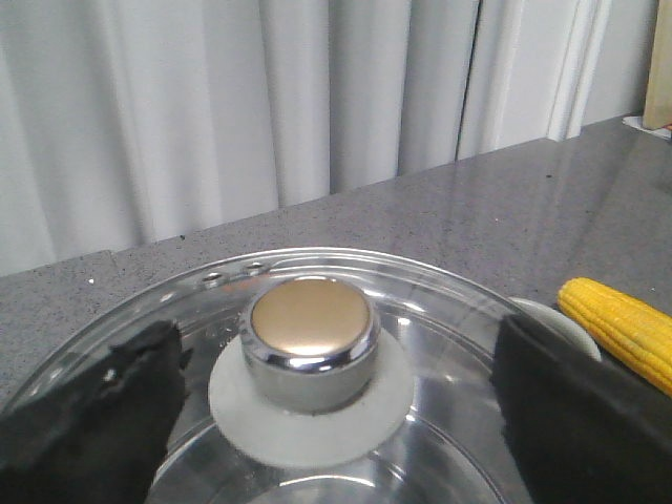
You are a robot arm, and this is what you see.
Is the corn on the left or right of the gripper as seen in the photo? Right
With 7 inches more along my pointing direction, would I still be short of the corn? Yes
